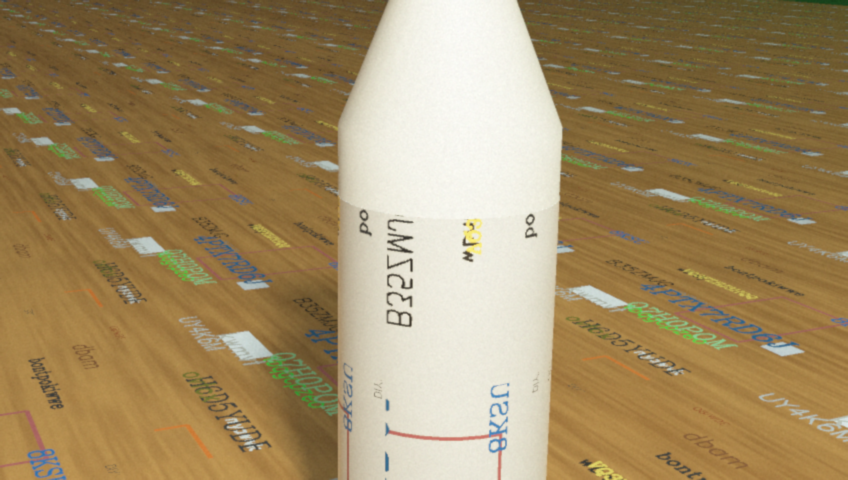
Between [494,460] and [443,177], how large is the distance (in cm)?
6.9

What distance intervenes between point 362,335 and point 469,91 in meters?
0.062

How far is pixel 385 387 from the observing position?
0.897 feet

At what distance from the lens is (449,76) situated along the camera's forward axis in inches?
10.12

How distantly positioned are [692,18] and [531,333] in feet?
7.244

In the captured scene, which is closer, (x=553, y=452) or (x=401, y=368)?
(x=401, y=368)

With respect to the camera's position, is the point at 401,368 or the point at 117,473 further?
the point at 117,473

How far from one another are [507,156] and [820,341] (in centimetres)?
27.6

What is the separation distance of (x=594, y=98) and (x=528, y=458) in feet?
3.086

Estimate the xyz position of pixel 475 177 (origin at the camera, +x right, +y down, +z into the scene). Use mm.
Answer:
(11, -14, 257)

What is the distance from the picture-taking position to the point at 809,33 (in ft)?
6.733

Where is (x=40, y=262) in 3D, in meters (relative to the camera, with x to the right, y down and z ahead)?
(-0.187, 0.011, 0.579)

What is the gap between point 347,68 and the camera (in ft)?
4.630

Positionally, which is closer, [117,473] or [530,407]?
[530,407]

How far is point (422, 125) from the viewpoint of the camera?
256 mm

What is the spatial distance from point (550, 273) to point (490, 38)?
0.187 feet

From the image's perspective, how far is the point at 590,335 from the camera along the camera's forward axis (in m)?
0.488

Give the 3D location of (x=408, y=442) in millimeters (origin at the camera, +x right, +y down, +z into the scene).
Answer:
(-4, 47, 274)

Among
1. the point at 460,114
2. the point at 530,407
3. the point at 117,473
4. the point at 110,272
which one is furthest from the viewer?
the point at 110,272

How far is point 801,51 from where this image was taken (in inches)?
67.90

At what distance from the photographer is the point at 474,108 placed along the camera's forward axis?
257 millimetres

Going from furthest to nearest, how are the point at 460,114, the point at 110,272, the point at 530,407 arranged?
the point at 110,272, the point at 530,407, the point at 460,114

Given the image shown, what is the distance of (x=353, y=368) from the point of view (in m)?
0.280
